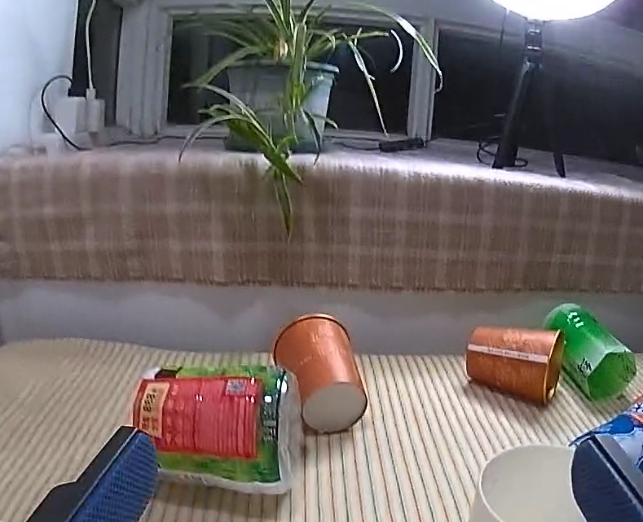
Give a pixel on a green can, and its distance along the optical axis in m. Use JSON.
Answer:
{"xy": [590, 349], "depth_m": 0.441}

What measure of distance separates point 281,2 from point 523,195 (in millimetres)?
394

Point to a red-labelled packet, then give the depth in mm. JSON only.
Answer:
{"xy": [219, 424], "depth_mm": 279}

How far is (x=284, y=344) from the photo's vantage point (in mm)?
423

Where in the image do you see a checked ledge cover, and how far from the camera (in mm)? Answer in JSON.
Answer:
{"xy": [343, 226], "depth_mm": 530}

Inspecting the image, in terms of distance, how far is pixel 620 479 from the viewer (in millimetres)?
77

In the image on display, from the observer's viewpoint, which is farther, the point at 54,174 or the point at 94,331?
the point at 94,331

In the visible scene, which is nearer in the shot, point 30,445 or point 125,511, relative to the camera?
point 125,511

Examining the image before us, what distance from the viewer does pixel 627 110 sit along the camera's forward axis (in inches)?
51.36

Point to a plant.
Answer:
(276, 96)

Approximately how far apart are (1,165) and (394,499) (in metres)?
0.540

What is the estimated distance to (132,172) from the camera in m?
0.503

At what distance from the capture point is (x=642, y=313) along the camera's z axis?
1.912 ft

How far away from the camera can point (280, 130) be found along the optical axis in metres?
0.475

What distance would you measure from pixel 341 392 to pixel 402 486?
8.6cm

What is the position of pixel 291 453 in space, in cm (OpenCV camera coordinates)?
(-2.1, 12.4, 30.8)

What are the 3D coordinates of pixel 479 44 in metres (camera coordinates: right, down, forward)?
(0.423, -0.604, 1.245)

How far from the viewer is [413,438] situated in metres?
0.382

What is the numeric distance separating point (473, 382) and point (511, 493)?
261 millimetres

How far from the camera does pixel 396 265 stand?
543 mm

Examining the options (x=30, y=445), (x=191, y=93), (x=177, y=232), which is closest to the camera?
(x=30, y=445)
